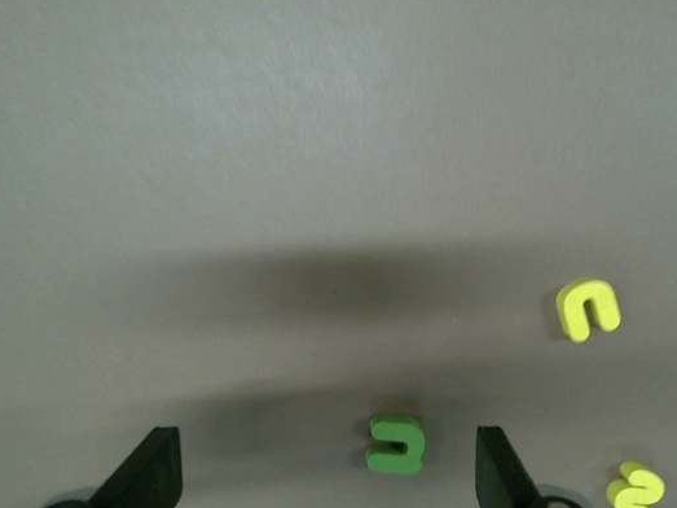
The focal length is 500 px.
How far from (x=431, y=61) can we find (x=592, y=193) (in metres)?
0.089

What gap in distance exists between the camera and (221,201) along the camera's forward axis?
0.672 ft

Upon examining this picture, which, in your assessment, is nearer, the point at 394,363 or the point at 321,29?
the point at 321,29

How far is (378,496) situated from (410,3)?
211 millimetres

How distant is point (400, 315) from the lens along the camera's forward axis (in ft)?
0.703

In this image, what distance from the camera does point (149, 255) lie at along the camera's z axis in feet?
0.678

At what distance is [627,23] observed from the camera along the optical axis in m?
0.200

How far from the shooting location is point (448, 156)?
0.674 feet

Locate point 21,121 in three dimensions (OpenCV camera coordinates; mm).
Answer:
(-123, -51, 198)

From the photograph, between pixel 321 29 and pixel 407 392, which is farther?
pixel 407 392

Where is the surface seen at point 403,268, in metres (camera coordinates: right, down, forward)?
(0.027, 0.006, 0.211)

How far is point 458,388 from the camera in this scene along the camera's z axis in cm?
22.0

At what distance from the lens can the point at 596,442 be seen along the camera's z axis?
22.6cm

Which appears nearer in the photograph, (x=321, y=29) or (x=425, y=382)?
(x=321, y=29)

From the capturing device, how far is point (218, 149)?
0.662 feet

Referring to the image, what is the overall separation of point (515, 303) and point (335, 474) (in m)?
0.110

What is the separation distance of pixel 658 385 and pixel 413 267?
0.128 m

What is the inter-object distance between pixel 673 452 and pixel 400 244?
165 millimetres

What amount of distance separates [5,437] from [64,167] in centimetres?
11.5

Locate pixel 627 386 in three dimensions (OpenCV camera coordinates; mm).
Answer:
(132, 61, 223)

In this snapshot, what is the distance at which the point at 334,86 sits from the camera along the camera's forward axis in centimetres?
20.0
